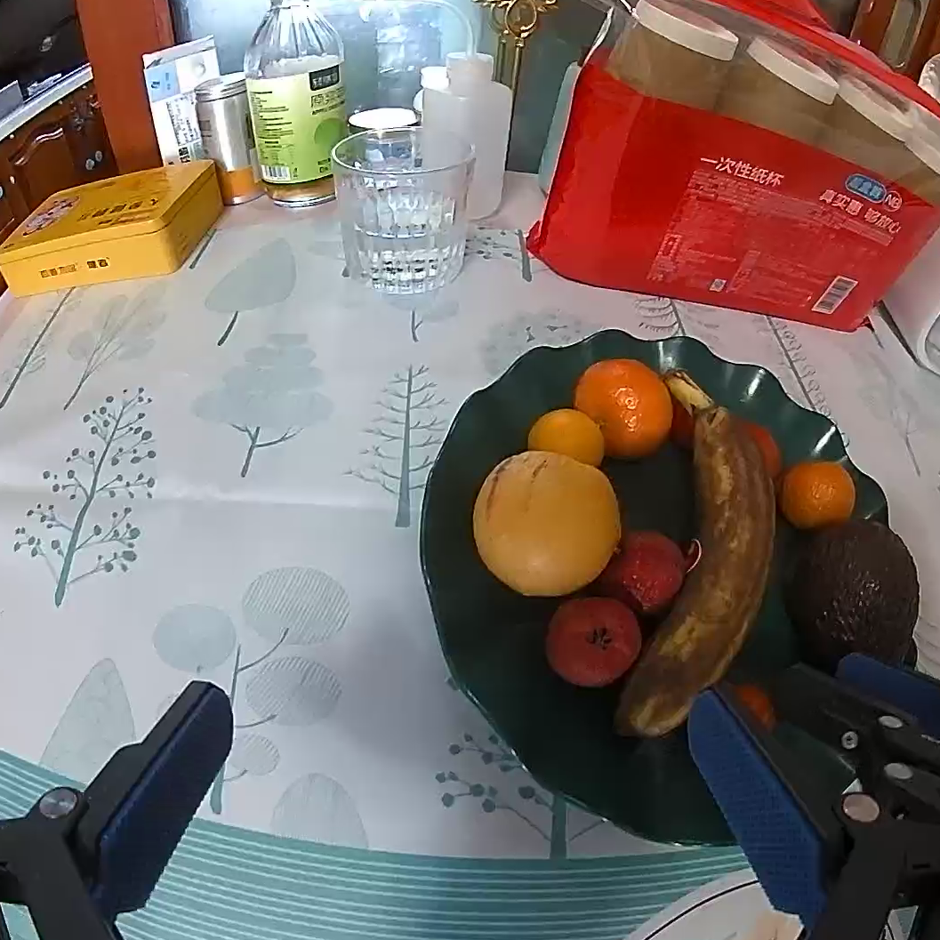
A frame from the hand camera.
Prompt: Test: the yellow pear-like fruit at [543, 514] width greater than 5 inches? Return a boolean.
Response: false

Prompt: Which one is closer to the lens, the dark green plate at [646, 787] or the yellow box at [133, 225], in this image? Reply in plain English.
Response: The dark green plate is closer.

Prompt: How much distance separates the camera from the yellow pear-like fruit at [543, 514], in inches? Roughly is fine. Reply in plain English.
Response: The depth is 7 inches.

